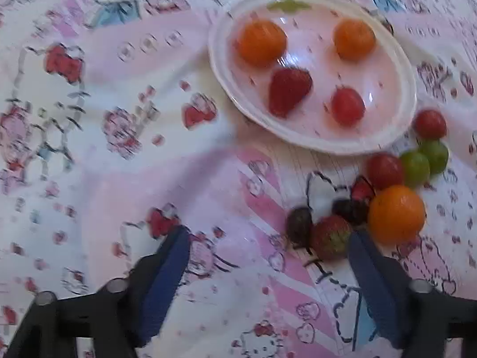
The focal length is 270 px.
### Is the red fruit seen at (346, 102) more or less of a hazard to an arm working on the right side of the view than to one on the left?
More.

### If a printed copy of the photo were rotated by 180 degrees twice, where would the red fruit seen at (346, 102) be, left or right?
Right.

